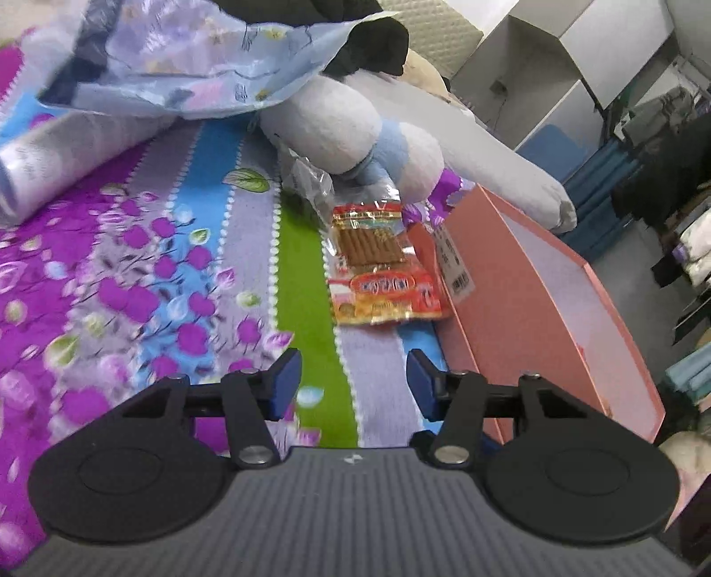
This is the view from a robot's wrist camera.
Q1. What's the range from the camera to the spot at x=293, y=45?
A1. around 257 millimetres

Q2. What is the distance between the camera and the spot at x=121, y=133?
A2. around 201 millimetres

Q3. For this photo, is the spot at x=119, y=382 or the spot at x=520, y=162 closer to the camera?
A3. the spot at x=119, y=382

